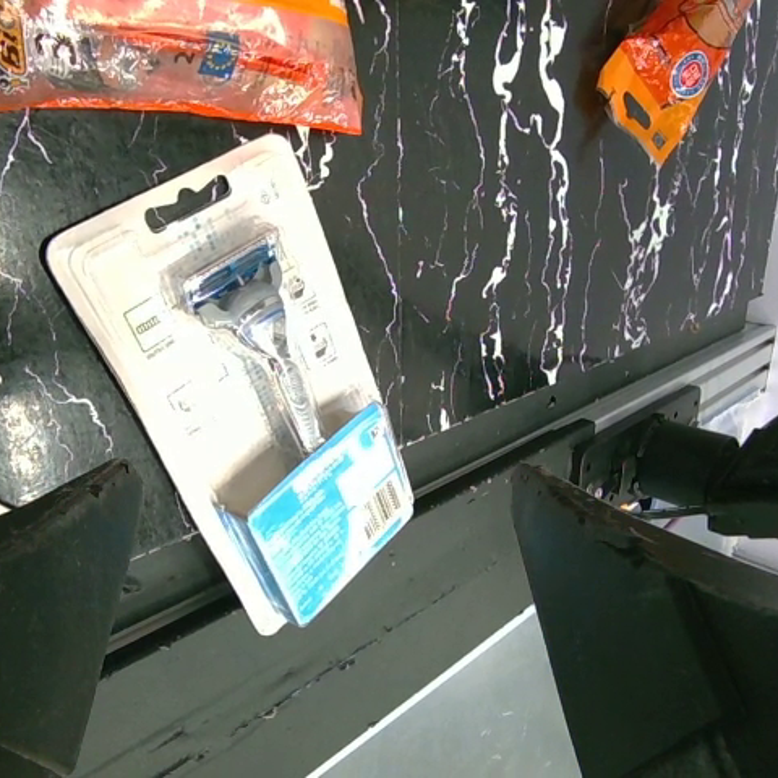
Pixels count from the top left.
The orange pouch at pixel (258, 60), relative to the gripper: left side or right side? left
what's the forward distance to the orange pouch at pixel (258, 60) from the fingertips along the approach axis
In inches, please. about 5.3 inches
